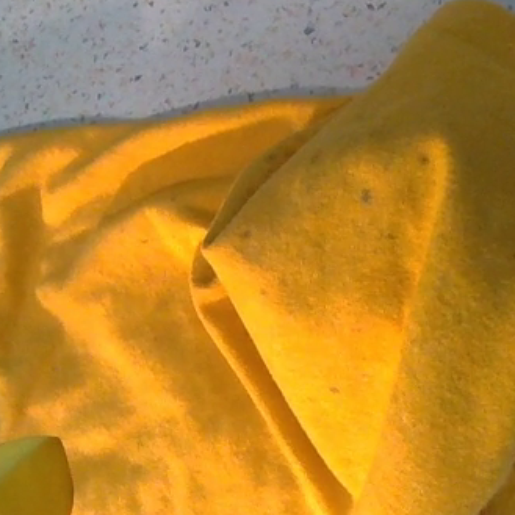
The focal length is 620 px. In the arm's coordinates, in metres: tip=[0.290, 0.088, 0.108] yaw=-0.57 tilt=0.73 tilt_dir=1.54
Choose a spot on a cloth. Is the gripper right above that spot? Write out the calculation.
Cloth: at (309, 331)
Spot straight below the gripper: (400, 433)
Gap right in the image ≈ -0.028 m
Gap up in the image ≈ 0.021 m
Image right, in the arm's axes = (cos(yaw), sin(yaw)) = (cos(-0.57), sin(-0.57)) = (0.842, -0.540)
Image up, in the arm's axes = (-sin(yaw), cos(yaw)) = (0.540, 0.842)
Move = gap right · image right + gap up · image up = -0.028 · (0.842, -0.540) + 0.021 · (0.540, 0.842) = (-0.012, 0.033) m
Goal = tip + move = (0.290, 0.088) + (-0.012, 0.033) = (0.278, 0.121) m
Length of the move = √((-0.012)² + 0.033²) = 0.035 m
Lined up (within 0.02 m)? 0.035 ≥ 0.02, so no
